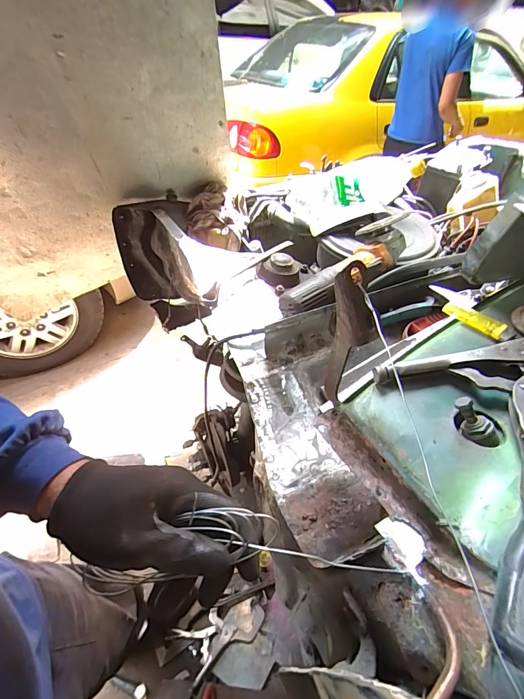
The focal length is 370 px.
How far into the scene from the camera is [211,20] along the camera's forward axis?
0.667 meters

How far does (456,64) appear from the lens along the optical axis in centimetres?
208.9

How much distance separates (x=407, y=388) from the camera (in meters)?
0.378

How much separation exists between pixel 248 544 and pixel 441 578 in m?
0.149

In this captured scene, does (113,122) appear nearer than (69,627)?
No

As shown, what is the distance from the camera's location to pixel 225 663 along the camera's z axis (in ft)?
3.455

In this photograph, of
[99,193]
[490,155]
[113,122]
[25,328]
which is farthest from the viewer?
[25,328]

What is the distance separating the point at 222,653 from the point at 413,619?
3.541ft

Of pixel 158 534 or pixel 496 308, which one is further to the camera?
pixel 496 308

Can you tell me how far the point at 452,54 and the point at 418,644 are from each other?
8.973 ft

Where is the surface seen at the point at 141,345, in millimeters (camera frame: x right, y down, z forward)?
(-689, -26, 2097)

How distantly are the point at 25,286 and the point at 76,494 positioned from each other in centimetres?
98.1

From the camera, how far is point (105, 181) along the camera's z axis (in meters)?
0.842

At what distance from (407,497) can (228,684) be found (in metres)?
1.085

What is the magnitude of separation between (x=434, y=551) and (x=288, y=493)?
0.195 metres

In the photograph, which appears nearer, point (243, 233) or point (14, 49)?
point (14, 49)

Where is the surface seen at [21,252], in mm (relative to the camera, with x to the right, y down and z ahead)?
(-601, -243, 914)

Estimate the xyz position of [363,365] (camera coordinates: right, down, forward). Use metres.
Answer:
(0.148, 0.023, 0.533)

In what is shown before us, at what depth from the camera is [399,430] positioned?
1.128ft

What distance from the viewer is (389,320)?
57.5 centimetres

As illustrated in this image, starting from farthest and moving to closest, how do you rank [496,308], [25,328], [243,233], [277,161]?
[277,161]
[25,328]
[243,233]
[496,308]

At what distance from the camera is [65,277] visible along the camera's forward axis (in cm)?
108.3

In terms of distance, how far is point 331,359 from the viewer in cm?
38.8
